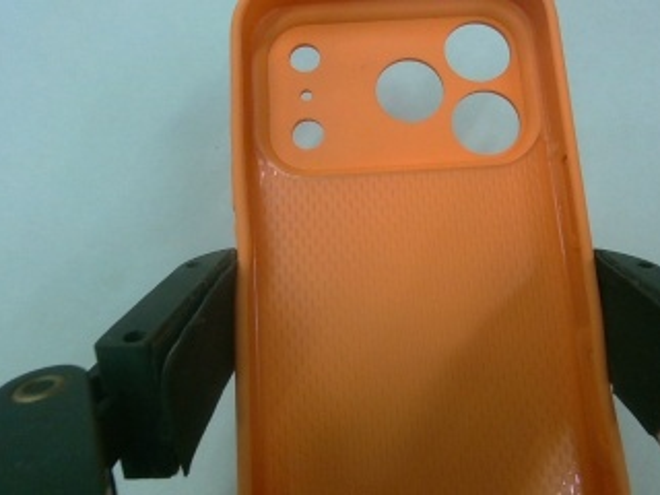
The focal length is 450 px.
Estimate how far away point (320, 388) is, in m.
0.088
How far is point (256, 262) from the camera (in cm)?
9.1
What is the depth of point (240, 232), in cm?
8.6
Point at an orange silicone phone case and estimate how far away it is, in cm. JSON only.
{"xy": [421, 374], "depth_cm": 8.8}
